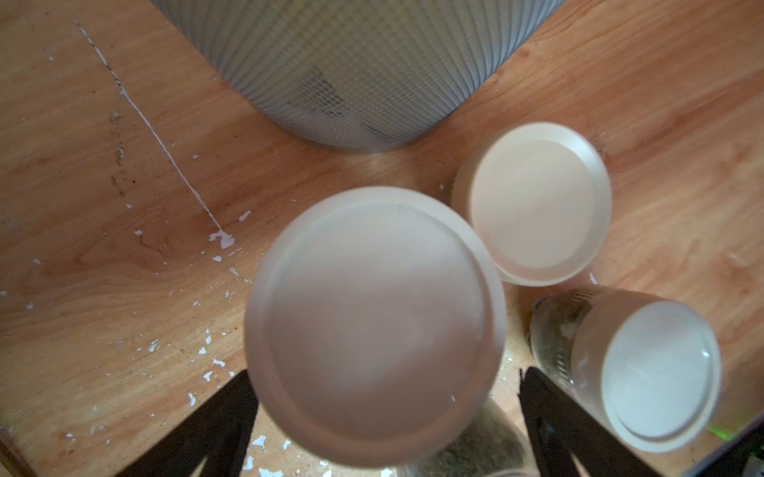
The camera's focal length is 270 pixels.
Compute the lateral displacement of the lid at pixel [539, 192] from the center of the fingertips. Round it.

Right 8 cm.

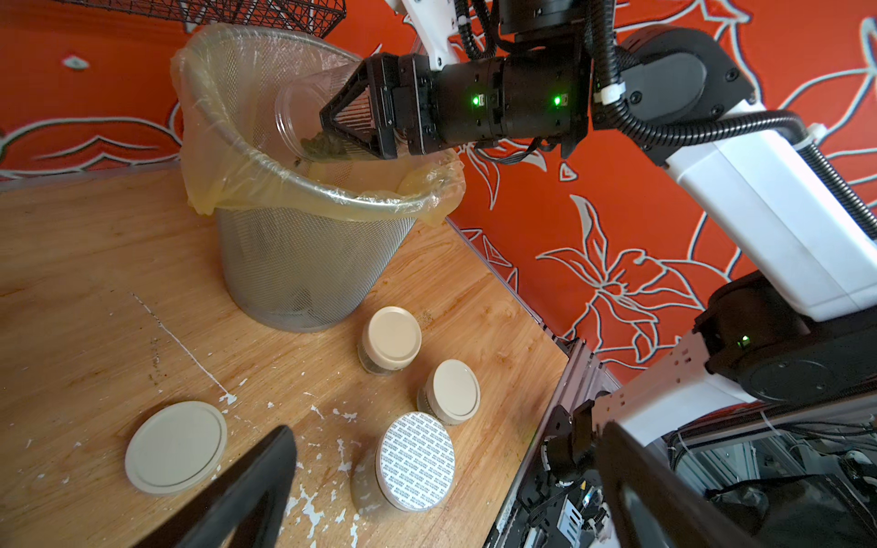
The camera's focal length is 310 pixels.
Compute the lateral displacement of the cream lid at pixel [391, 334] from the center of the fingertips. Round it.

Left 7 cm.

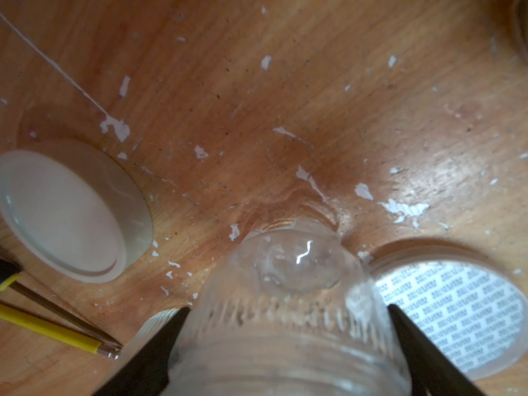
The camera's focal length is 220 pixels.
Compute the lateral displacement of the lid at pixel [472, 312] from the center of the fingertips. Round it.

Right 9 cm.

